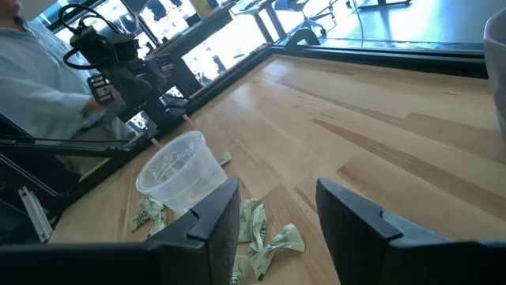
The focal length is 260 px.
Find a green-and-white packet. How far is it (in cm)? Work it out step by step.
Pixel: (288, 241)
Endpoints: (252, 266), (299, 235)
Apparent size = sqrt((299 - 252)**2 + (266 - 235)**2) = 56 px
Actual size ~ 5.5 cm
Distance from the camera = focal length * actual size / apparent size = 260 * 5.5 / 56 = 25.5 cm
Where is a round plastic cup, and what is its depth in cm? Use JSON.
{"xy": [182, 174], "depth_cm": 27.8}
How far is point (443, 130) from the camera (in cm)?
25.3
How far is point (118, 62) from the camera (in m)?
0.527
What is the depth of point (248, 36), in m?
2.530
